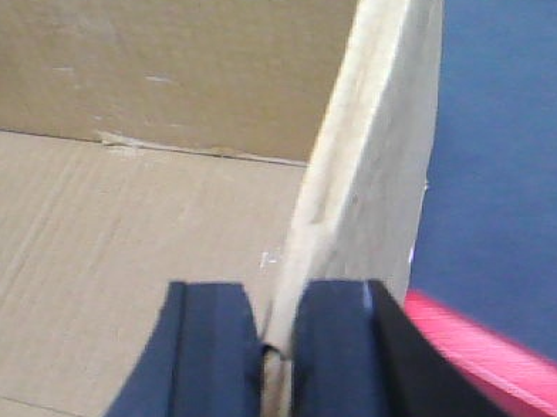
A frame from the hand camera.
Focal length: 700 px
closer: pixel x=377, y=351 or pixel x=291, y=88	pixel x=377, y=351
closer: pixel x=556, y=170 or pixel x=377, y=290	pixel x=377, y=290
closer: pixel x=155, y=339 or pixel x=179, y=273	pixel x=155, y=339
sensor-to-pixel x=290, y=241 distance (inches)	4.6
